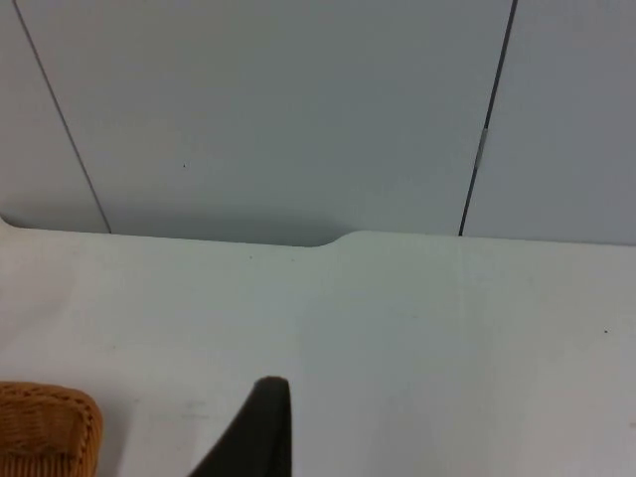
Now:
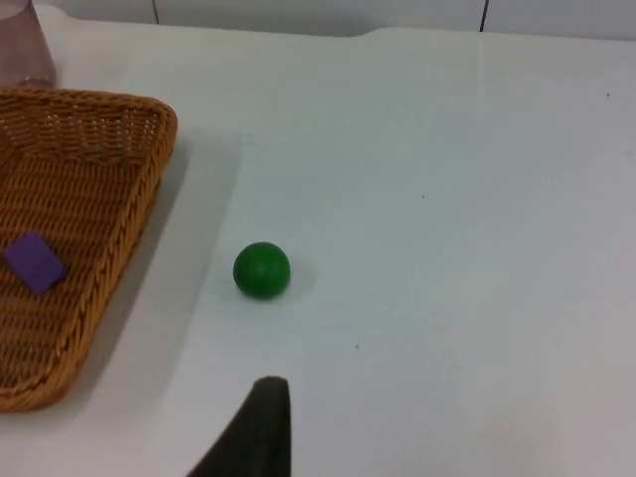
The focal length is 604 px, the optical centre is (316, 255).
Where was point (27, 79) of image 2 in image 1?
out of view
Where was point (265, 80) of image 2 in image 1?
[221, 307]
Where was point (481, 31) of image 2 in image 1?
[460, 235]
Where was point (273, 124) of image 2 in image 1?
[226, 376]
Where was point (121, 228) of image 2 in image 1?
out of view
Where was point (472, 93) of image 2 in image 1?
[450, 329]
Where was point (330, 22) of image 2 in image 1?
[297, 219]
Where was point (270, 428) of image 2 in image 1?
on the gripper
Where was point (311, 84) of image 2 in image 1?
[272, 313]
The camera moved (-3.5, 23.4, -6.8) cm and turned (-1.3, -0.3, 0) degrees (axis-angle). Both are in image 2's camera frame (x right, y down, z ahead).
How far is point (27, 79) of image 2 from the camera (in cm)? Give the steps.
Same point in image 1: out of view, so can't triangulate
Depth ≈ 63.0 cm
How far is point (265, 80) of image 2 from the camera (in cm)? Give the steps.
Same point in image 1: (221, 307)
Lens distortion: small
Corrected for the turn = (221, 307) rotated by (1.3, 0.3, 0) degrees = (224, 293)
Shift in y = 293 - 80 = 213 px
Pixels from centre = 293 - 255 = 38 px
Depth = (focal length · move down - pixels from centre · move ahead) / shift = (604 · 23.4 - 38 · (-6.8)) / 213 = (14133.6 - (-258.4)) / 213 = 14392 / 213 = 67.6 cm
